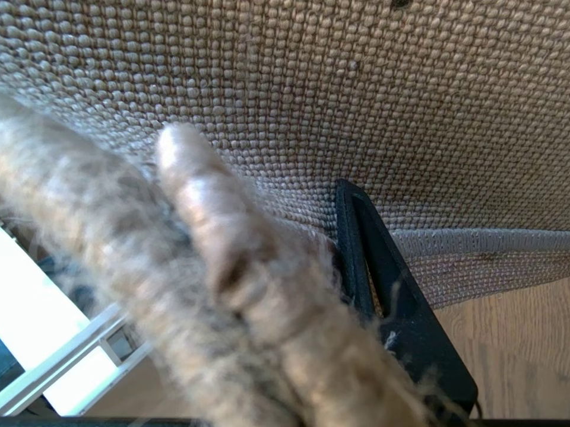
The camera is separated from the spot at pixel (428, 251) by 134 millimeters.
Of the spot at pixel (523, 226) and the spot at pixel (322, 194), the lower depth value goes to the spot at pixel (322, 194).
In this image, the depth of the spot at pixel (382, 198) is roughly 125 millimeters.
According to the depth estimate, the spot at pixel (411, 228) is 132 millimeters from the camera.
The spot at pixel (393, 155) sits 122 millimeters from the camera.
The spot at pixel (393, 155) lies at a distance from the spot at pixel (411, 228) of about 27 millimeters.
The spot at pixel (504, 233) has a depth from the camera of 144 millimeters.
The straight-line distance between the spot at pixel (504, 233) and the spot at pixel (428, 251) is 34 millimeters.
